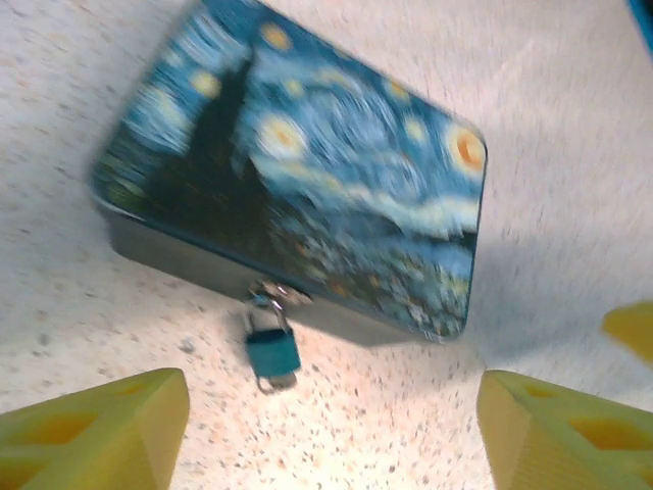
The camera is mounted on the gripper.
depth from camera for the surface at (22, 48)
0.217 m

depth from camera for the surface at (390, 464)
0.231 m

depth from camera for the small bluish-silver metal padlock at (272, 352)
0.198 m

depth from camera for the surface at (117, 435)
0.065 m

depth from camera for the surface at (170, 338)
0.204 m

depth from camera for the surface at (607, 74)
0.481 m

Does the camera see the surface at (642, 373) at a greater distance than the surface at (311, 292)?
Yes

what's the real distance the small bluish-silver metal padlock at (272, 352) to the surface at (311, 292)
0.052 m

